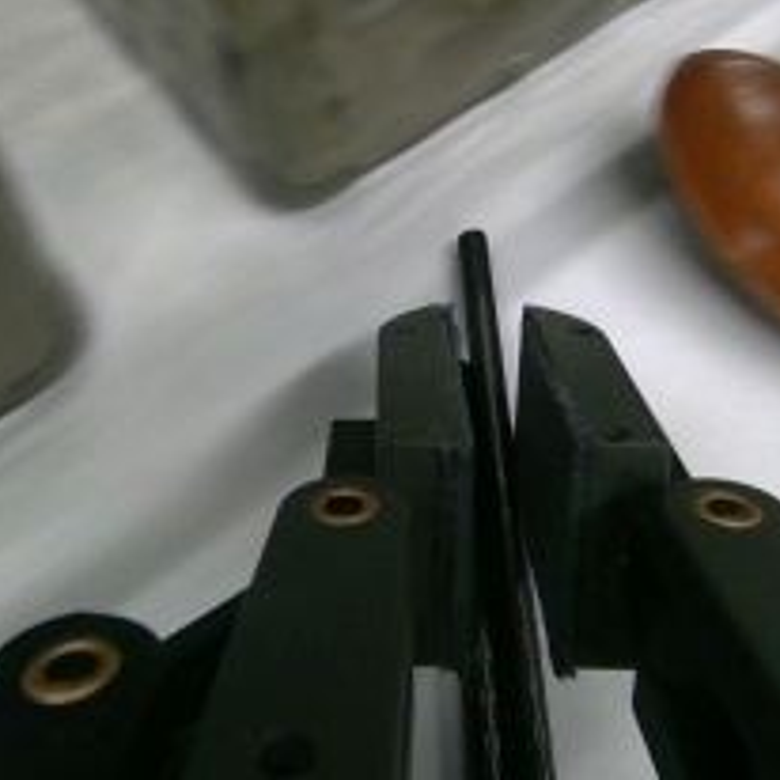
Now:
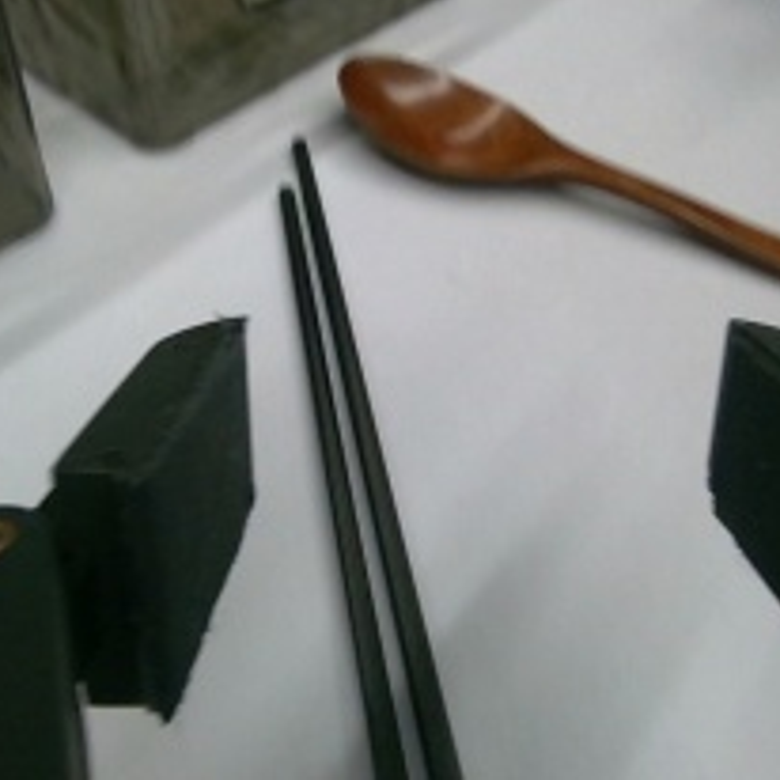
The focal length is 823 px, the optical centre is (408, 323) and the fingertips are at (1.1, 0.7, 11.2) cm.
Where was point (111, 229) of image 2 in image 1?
[202, 383]
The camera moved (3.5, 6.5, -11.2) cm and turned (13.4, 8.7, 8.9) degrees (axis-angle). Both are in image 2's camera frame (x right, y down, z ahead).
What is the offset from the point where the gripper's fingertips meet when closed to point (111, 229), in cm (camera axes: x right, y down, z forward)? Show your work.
Same point in image 1: (202, 383)
Lens distortion: small
Corrected for the turn = (202, 383) rotated by (-13.4, -8.7, -8.9) degrees = (77, 638)
Shift in y = 638 - 229 = 409 px
Pixels from centre = 638 - 323 = 315 px
Depth = (focal length * move down - pixels from centre * move ahead) / shift = (823 * 6.5 - 315 * (-11.2)) / 409 = (5349.5 - (-3528)) / 409 = 8877.5 / 409 = 21.7 cm
Right of the camera = (x - centre x) * depth / focal length = (111 - 408) * 21.7 / 823 = -7.8 cm
Down from the camera = (y - centre y) * depth / focal length = (229 - 323) * 21.7 / 823 = -2.5 cm
Offset = (right, down, depth) - fingertips = (-7.8, -2.5, 21.7) - (1.1, 0.7, 11.2) = (-8.9, -3.2, 10.5) cm
Between the fingers? no
